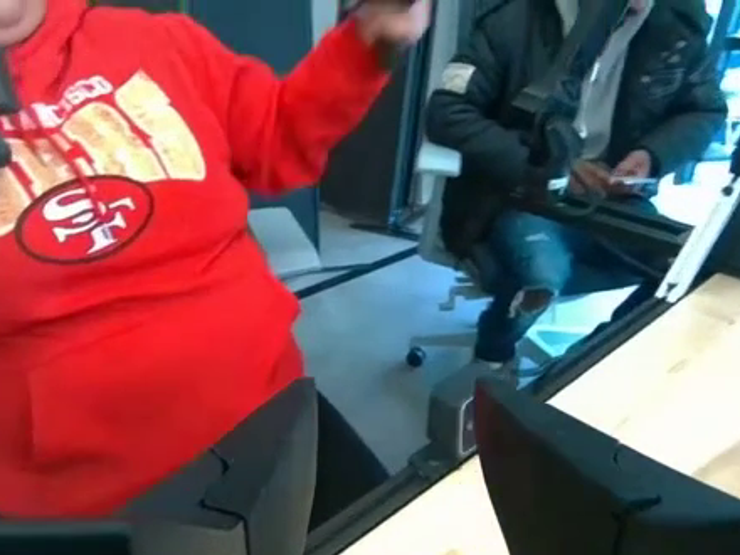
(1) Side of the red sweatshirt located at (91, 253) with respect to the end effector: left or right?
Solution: Left.
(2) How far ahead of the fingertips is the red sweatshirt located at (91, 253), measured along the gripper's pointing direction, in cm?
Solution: ~29.9 cm.
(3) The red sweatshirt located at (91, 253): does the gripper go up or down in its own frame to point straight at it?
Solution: Down.
